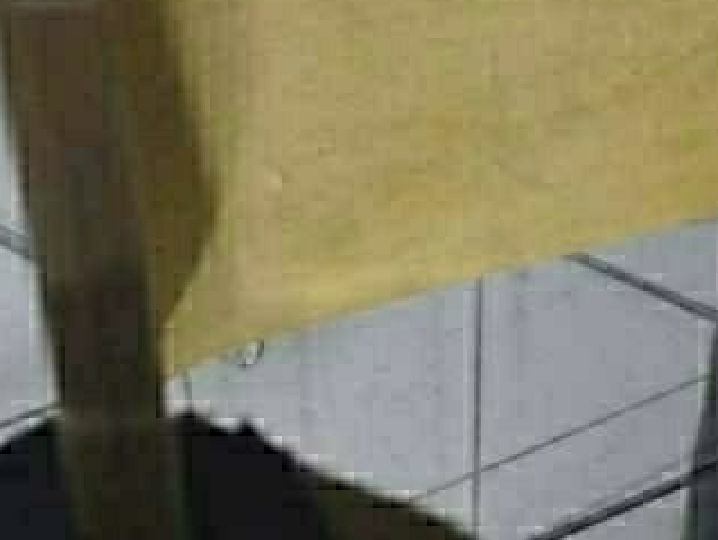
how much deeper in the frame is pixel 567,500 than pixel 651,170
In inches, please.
Close to 26.0 inches.
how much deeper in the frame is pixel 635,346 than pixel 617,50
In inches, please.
Close to 25.0 inches.
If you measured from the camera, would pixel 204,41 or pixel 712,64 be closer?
Pretty sure it's pixel 204,41.
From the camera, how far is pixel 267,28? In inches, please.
21.7 inches.
